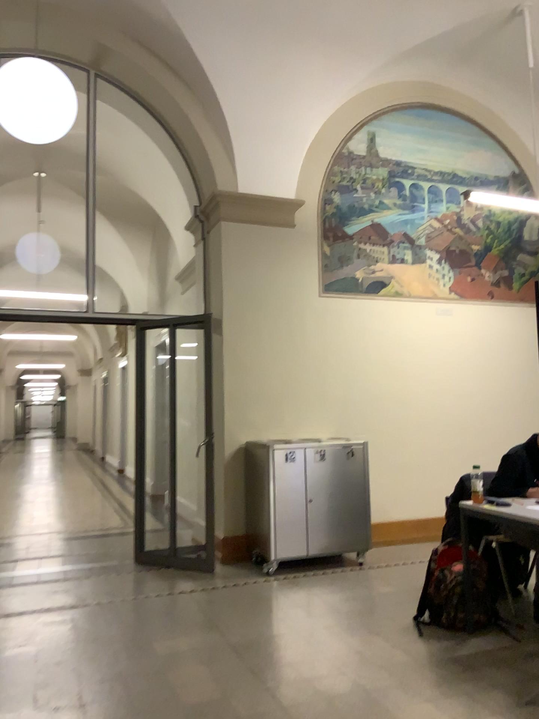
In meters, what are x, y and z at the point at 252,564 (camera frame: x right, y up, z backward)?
(-0.12, -1.69, -4.74)

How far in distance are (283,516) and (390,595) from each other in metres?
1.08

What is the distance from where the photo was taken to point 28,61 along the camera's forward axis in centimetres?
346

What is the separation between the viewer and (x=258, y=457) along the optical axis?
4945mm

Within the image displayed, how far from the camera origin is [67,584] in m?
4.29

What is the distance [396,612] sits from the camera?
357 centimetres

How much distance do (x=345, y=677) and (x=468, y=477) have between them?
1.60 meters

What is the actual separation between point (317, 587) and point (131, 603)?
1238 mm

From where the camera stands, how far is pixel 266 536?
4645 mm

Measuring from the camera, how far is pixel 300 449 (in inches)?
187

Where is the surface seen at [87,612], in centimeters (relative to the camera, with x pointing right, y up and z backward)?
(-113, -162, -371)

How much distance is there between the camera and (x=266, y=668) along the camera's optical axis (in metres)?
2.86

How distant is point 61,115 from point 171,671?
10.1 feet

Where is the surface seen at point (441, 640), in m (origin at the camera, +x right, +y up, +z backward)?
(0.91, -1.52, -3.15)

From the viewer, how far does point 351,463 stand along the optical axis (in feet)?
16.4

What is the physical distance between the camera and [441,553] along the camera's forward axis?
11.9 ft
